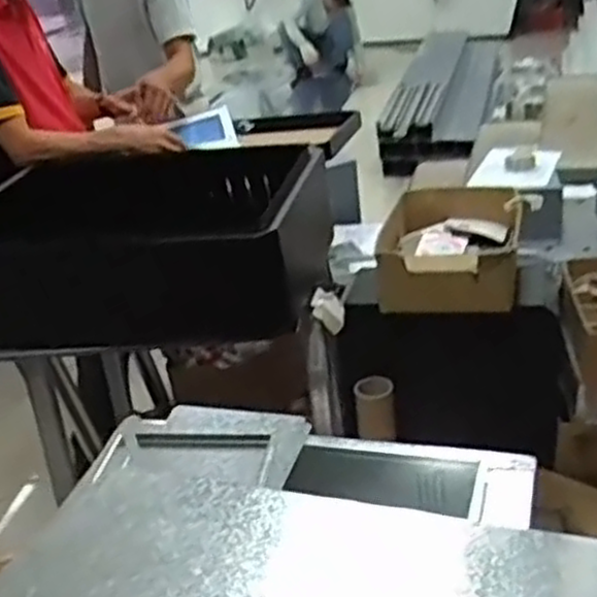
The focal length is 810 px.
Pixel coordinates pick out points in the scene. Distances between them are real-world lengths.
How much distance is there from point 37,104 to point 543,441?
146.2 centimetres

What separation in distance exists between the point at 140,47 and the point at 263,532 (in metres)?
2.022

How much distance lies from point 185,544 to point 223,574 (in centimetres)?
6.5

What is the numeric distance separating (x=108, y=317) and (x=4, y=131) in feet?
2.042

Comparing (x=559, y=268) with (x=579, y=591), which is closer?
(x=579, y=591)

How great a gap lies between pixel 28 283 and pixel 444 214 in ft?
3.308

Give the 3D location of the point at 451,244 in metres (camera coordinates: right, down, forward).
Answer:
(0.347, -0.120, 1.846)

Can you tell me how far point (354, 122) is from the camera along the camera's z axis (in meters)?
2.133

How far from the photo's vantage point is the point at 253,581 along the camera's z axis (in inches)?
33.81

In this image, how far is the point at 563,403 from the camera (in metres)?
1.796

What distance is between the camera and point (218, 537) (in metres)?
0.917

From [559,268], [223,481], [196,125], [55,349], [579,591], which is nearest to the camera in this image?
[579,591]

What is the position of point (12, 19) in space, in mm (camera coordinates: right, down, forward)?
(-683, -664, 2093)

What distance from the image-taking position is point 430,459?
1046 mm

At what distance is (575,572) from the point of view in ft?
2.805

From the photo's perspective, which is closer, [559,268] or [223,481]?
[223,481]

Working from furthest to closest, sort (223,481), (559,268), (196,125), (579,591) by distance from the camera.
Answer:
(196,125) → (559,268) → (223,481) → (579,591)

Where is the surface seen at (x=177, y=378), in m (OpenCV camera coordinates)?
(-0.364, 0.246, 2.470)

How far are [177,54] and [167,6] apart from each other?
180mm

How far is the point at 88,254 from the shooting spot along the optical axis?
1.620 m

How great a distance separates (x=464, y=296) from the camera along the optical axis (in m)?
1.718

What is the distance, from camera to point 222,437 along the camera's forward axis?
113.0 cm
